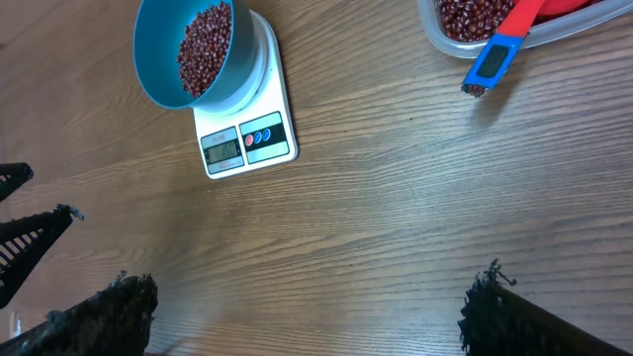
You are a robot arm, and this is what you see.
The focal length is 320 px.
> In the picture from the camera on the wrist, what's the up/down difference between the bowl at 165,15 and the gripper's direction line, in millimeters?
Up by 90 mm.
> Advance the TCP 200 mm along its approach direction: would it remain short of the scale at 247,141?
Yes.
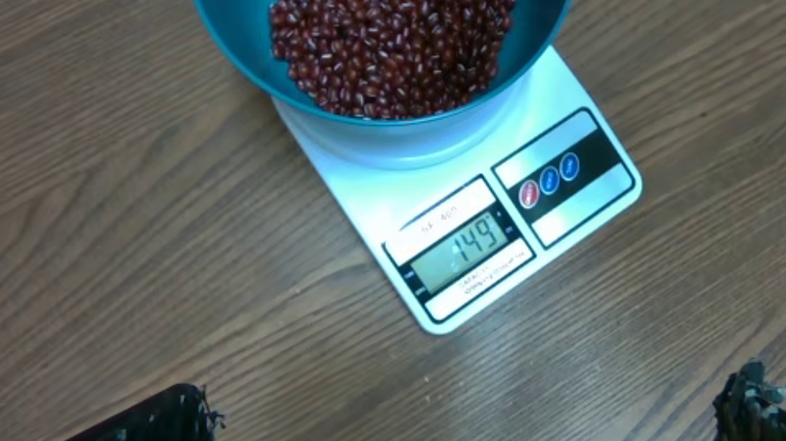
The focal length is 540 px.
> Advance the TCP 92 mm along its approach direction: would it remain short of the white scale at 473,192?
Yes.
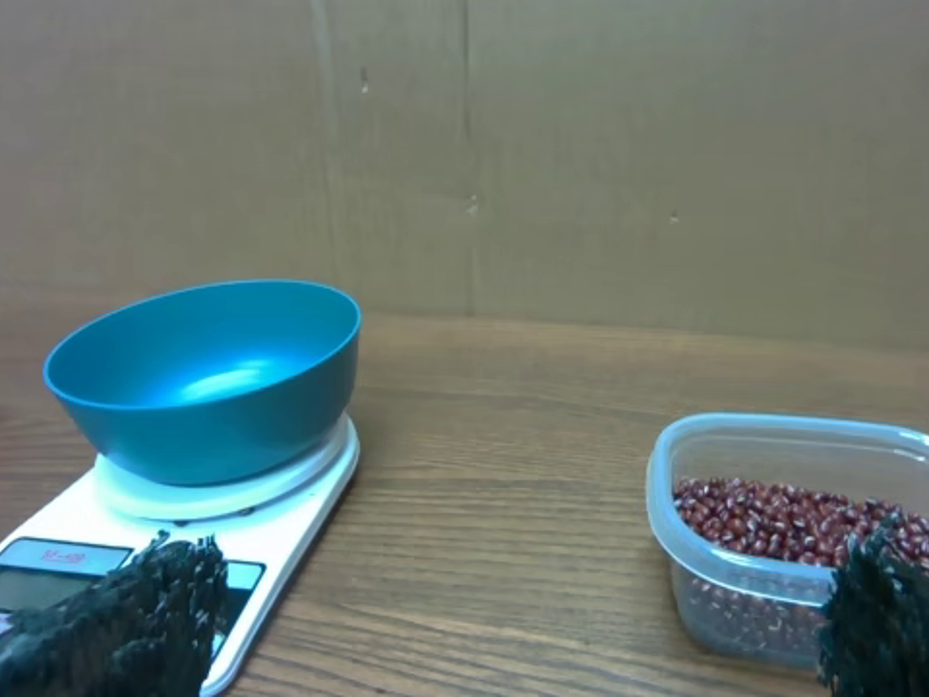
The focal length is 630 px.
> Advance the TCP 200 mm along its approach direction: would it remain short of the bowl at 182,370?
Yes.
